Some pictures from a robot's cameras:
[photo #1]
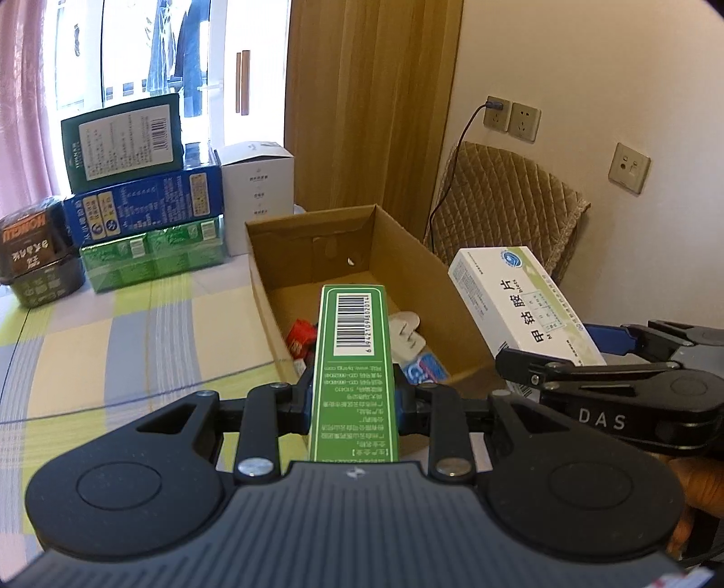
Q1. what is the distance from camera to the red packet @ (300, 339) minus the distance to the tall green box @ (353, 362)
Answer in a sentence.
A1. The distance from the camera to the red packet @ (300, 339) exceeds that to the tall green box @ (353, 362) by 0.282 meters.

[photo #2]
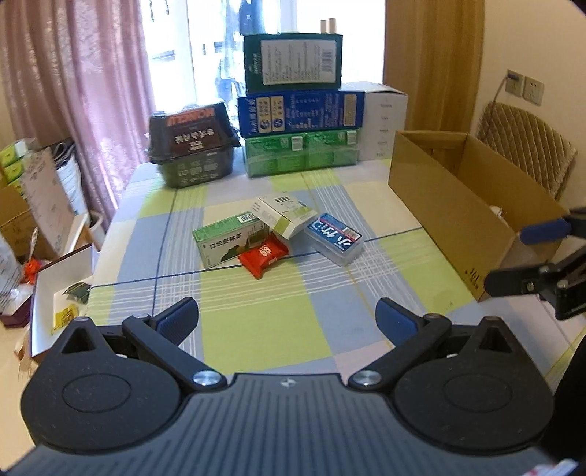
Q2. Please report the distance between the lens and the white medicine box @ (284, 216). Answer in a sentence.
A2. The white medicine box @ (284, 216) appears at a camera distance of 0.359 meters.

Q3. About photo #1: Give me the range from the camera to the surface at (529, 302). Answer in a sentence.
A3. The camera is separated from the surface at (529, 302) by 0.206 meters.

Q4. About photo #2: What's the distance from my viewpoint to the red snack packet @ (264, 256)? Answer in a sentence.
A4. The picture puts the red snack packet @ (264, 256) at a depth of 0.387 meters.

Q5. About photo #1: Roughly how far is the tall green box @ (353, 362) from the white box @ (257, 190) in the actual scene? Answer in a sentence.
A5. The direct distance between the tall green box @ (353, 362) and the white box @ (257, 190) works out to 0.500 meters.

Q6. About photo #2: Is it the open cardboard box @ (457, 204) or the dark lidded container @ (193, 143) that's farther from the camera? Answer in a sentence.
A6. Of the pair the open cardboard box @ (457, 204) and the dark lidded container @ (193, 143), the one farther out is the dark lidded container.

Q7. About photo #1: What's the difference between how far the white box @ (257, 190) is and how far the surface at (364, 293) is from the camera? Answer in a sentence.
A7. Along the optical axis, the white box @ (257, 190) is offset behind the surface at (364, 293) by 0.399 meters.

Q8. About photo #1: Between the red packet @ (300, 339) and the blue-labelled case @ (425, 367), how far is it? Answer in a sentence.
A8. From the blue-labelled case @ (425, 367) to the red packet @ (300, 339) it is 0.152 meters.

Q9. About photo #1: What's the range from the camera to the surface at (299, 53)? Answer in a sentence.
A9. Relative to the camera, the surface at (299, 53) sits at a depth of 0.585 meters.

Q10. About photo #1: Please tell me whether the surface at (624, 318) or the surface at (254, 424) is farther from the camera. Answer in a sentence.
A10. Depth comparison of the surface at (624, 318) and the surface at (254, 424): the farther is the surface at (624, 318).

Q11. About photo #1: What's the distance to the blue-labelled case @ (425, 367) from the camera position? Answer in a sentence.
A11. The distance between the camera and the blue-labelled case @ (425, 367) comes out to 0.370 meters.

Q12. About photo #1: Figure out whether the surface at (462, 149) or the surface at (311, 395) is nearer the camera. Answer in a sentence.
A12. Of the surface at (311, 395) and the surface at (462, 149), nearest the camera position is the surface at (311, 395).

